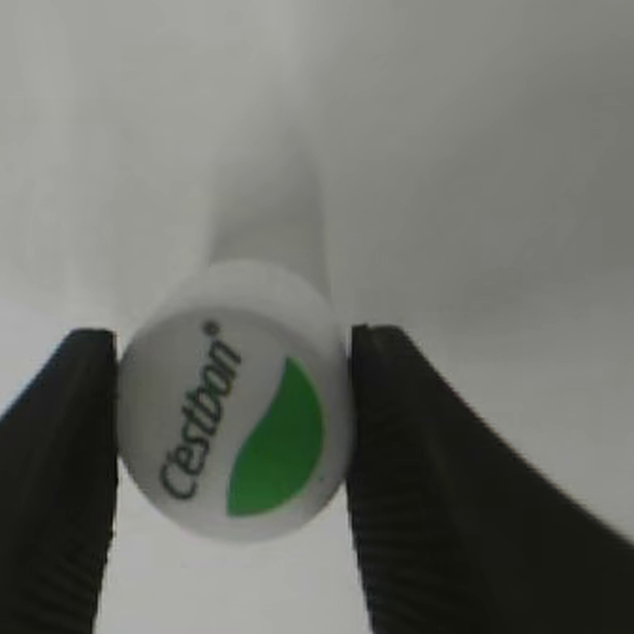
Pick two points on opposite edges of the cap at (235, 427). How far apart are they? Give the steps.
Real size ~ 3.5 cm
Edges: (235, 260), (235, 540)
Apparent size = 540 - 260 = 280 px
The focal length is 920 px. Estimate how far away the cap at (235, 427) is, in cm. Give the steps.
Distance from the camera = focal length * real size / apparent size = 920 * 3.5 / 280 = 11.5 cm
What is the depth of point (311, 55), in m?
0.127
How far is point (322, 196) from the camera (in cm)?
13.0
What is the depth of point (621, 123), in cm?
12.4
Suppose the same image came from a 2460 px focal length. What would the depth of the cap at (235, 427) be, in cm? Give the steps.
Distance from the camera = focal length * real size / apparent size = 2460 * 3.5 / 280 = 30.8 cm
